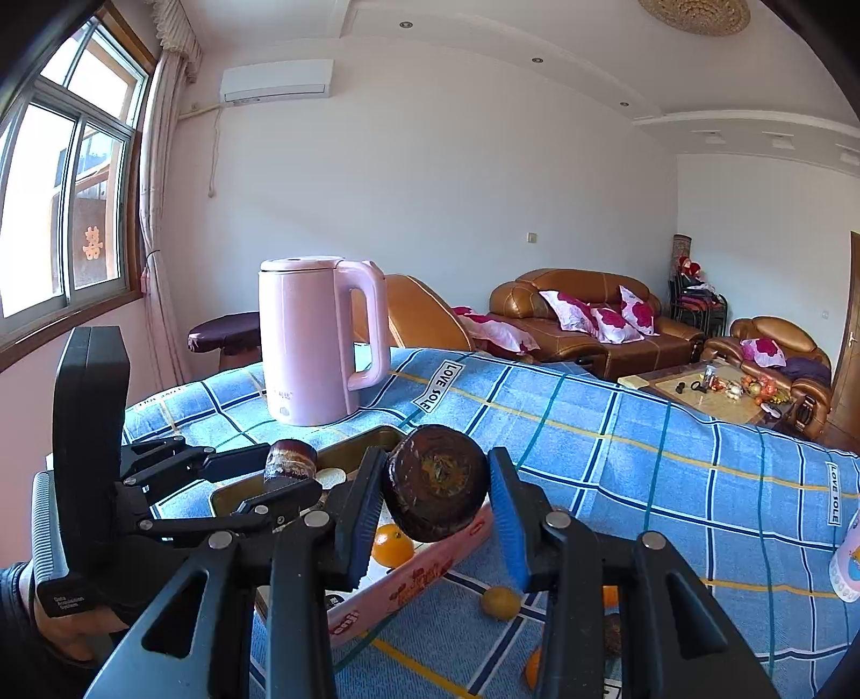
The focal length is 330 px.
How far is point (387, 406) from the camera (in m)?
0.452
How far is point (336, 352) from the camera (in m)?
0.411
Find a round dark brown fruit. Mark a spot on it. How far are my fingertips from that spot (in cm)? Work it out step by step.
Where the fingertips would meet: at (437, 461), depth ≈ 12.9 cm
Round dark brown fruit: at (437, 490), depth ≈ 10.2 cm
Ahead = object depth - fingertip depth = 10.2 - 12.9 = -2.7 cm
Right of the fingertips ≈ 0.0 cm
Down from the fingertips ≈ 0.2 cm
Straight-line distance = sqrt(ahead^2 + right^2 + down^2) = sqrt((-2.7)^2 + 0.0^2 + 0.2^2) = 2.7 cm
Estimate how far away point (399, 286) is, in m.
1.334
